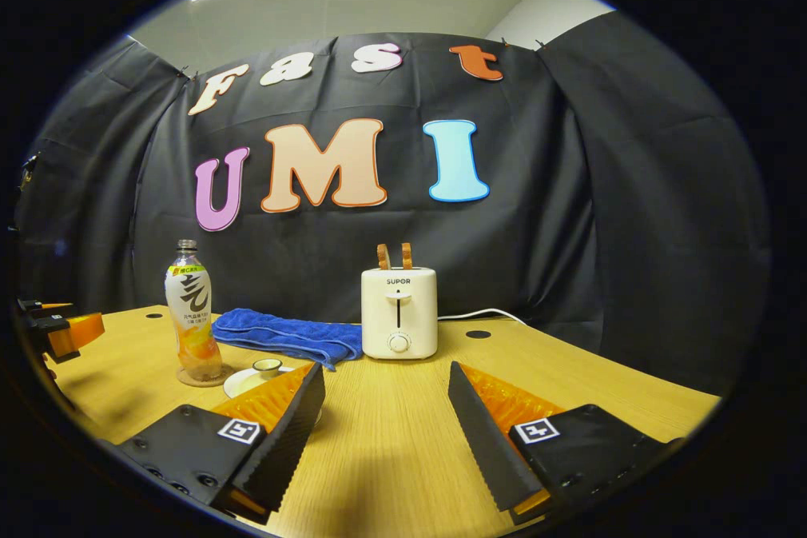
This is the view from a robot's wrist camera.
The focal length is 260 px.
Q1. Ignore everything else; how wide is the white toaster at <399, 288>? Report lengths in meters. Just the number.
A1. 0.130

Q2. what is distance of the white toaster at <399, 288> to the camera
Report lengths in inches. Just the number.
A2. 16.4

